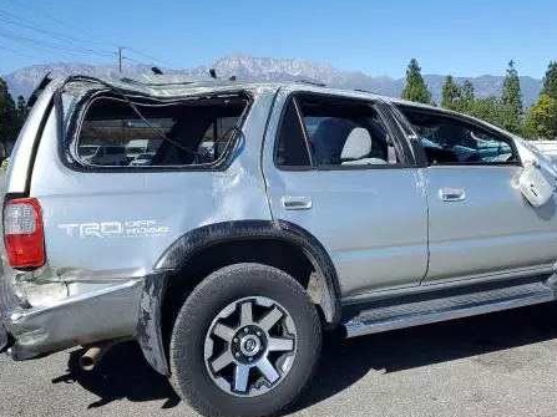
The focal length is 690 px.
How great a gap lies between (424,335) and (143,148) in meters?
2.62

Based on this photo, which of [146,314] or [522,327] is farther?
[522,327]

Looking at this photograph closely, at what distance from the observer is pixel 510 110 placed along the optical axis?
67.9 metres

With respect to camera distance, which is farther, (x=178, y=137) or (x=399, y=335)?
(x=399, y=335)

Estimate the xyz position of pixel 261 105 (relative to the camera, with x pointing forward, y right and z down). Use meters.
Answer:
(3.99, -0.10, -0.60)

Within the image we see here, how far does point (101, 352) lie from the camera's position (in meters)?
3.74

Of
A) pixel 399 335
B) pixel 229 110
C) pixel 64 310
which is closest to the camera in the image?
pixel 64 310

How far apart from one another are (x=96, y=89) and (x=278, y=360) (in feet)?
5.88

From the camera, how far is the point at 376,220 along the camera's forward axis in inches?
160

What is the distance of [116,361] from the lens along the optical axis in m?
4.82

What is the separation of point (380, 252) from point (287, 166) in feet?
2.53

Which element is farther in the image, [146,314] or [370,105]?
[370,105]

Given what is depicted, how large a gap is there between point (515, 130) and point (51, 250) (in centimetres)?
6715

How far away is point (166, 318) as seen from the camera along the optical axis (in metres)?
3.88

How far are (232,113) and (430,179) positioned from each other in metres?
1.31

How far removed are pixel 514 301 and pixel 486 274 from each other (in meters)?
0.25

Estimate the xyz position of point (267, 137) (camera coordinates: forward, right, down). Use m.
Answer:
(3.92, -0.06, -0.40)

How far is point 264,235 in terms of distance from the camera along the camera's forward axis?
375cm

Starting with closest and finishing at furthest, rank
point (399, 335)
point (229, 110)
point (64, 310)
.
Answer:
point (64, 310), point (229, 110), point (399, 335)

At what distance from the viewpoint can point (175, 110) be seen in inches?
170

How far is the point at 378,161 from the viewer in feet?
14.4

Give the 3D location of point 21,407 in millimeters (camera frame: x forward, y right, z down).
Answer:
(4008, -1492, 1159)

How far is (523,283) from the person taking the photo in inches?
191
